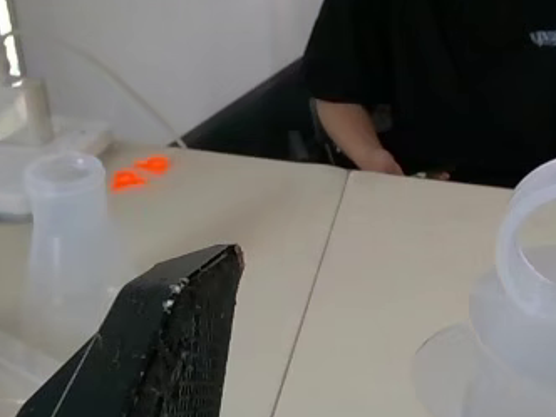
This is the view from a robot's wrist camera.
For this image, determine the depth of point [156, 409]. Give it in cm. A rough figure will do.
7 cm

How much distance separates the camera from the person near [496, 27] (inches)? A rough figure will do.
34 in

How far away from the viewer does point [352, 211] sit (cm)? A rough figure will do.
68 cm

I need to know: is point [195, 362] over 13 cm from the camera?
nope

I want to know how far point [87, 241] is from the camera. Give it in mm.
459 mm

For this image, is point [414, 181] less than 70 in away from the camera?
yep

